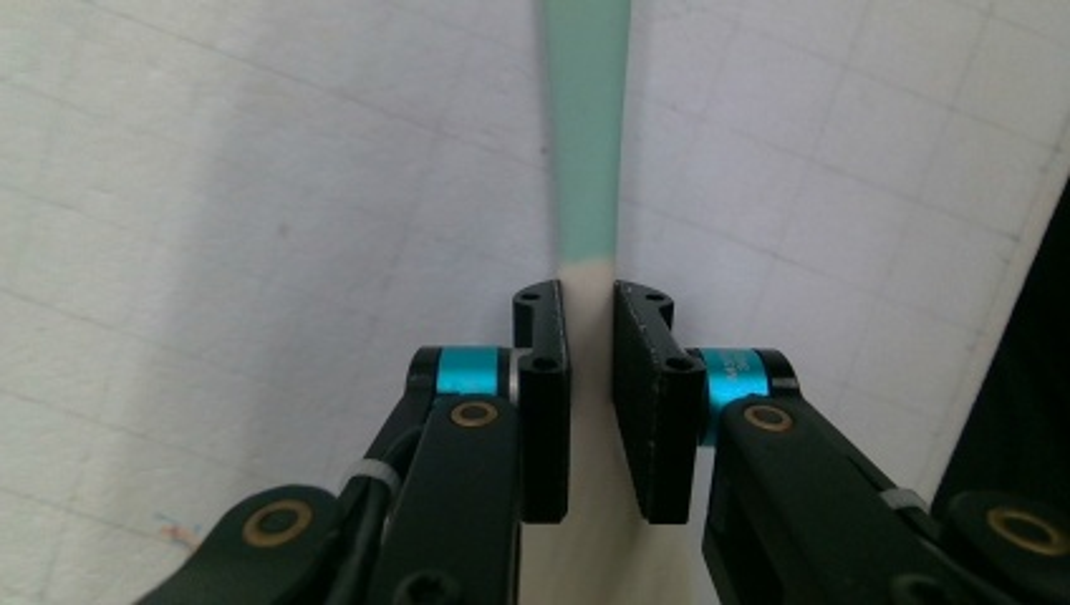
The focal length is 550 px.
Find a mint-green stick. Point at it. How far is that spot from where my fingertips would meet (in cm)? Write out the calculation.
Where the fingertips would meet: pixel (581, 338), depth ~ 11.4 cm
Mint-green stick: pixel (589, 127), depth ~ 9.9 cm
Ahead = object depth - fingertip depth = 9.9 - 11.4 = -1.5 cm
Right of the fingertips ~ 0.0 cm
Down from the fingertips ~ -3.9 cm
Total distance = sqrt(ahead**2 + right**2 + down**2) = sqrt((-1.5)**2 + 0.0**2 + (-3.9)**2) = 4.2 cm
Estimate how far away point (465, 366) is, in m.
0.079
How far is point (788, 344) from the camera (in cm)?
11.3
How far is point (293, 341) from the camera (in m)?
0.111
